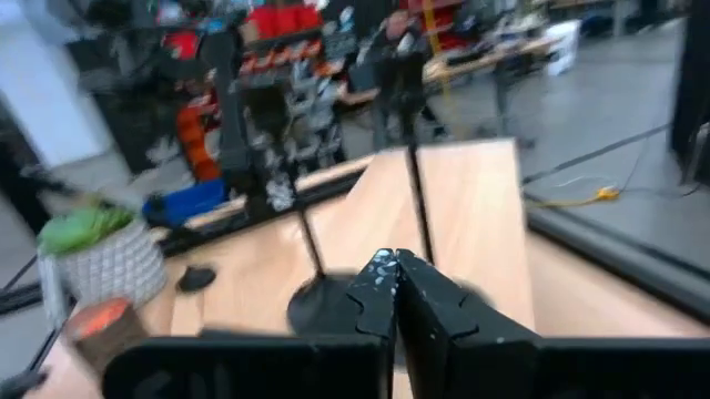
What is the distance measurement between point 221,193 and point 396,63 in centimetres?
254.9

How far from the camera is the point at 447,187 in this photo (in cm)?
41.2

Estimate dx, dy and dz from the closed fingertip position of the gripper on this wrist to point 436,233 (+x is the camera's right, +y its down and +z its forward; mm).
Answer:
(64, 10, 226)

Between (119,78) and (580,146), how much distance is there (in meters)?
3.201

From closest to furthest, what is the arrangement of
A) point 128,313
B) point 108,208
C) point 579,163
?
point 128,313
point 108,208
point 579,163

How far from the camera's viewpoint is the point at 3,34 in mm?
3490

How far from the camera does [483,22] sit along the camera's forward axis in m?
3.555

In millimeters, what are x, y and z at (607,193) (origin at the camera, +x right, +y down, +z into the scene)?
(1531, -59, 2172)

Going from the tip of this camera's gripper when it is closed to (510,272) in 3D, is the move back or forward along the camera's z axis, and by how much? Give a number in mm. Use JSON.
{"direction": "forward", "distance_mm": 158}

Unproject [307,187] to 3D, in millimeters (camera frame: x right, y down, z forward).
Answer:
(-117, -36, 851)

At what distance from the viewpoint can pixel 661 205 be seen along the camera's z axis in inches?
76.85

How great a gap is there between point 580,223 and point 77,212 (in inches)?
86.62

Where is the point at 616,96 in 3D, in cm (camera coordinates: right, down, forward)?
(270.5, -110.8, 370.0)

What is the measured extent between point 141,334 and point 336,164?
2.240 m

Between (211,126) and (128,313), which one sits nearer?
(128,313)

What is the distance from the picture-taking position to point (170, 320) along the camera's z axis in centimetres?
54.1

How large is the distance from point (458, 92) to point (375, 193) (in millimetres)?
4301

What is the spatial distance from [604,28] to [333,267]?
6674 mm

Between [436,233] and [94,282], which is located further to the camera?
[94,282]

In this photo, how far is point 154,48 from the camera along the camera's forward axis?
1.602 feet

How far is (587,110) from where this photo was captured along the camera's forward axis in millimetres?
3534

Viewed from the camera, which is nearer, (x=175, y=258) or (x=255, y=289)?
(x=255, y=289)

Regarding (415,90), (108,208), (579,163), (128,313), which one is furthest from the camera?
(579,163)

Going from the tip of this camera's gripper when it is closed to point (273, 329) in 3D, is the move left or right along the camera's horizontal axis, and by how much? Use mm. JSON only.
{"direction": "left", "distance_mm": 122}

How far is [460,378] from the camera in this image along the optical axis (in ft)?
0.180

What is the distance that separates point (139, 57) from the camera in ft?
1.563

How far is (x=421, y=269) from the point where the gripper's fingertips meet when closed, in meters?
0.022
